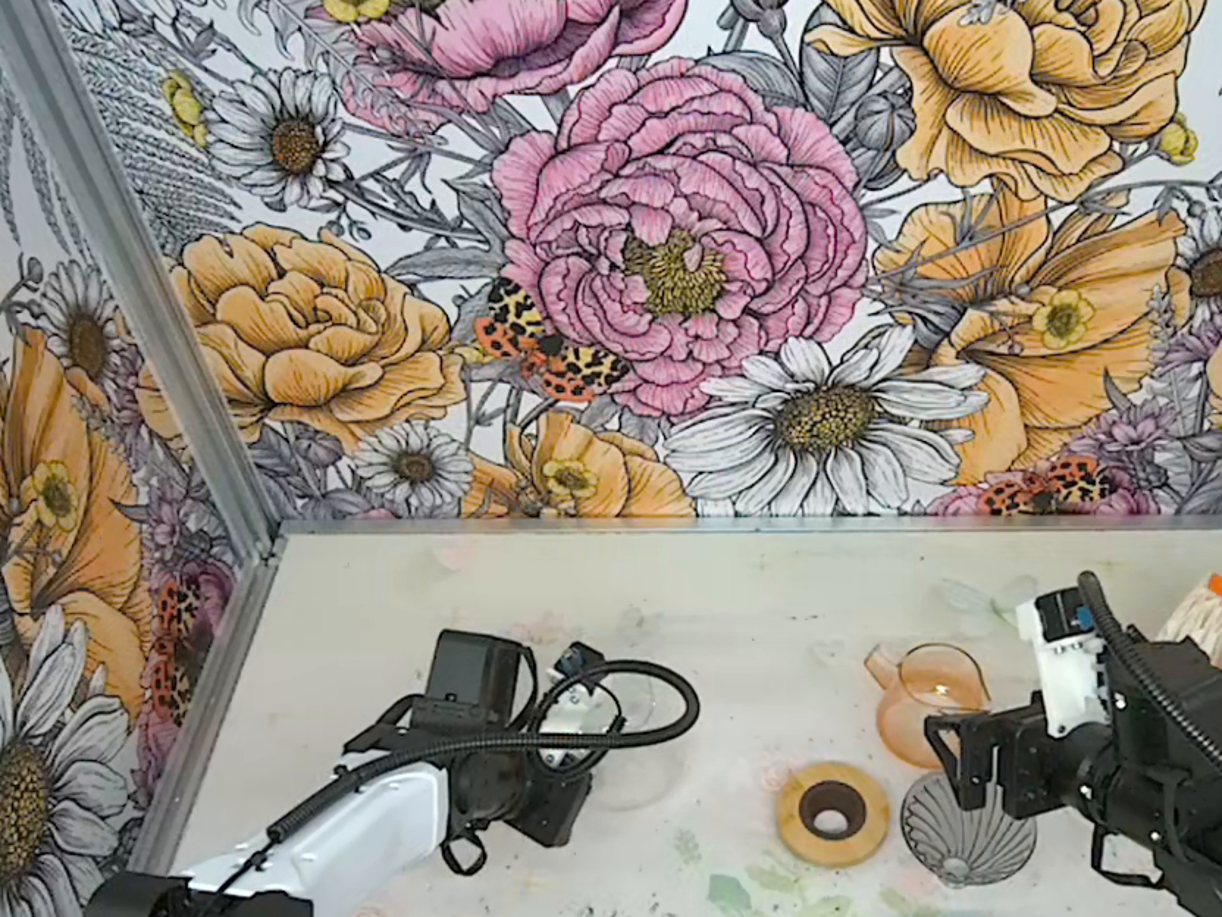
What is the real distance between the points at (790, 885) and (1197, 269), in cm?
68.0
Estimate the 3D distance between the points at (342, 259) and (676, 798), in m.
0.58
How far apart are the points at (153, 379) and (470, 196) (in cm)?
36.5
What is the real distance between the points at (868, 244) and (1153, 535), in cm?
47.1
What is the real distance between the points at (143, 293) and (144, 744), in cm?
41.6
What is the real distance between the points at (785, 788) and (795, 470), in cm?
38.6
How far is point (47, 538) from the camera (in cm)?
90.7
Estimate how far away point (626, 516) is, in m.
1.28
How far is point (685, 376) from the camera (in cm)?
113.1
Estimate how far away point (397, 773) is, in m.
0.63
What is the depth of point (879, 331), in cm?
109.4
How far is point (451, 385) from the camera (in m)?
1.14
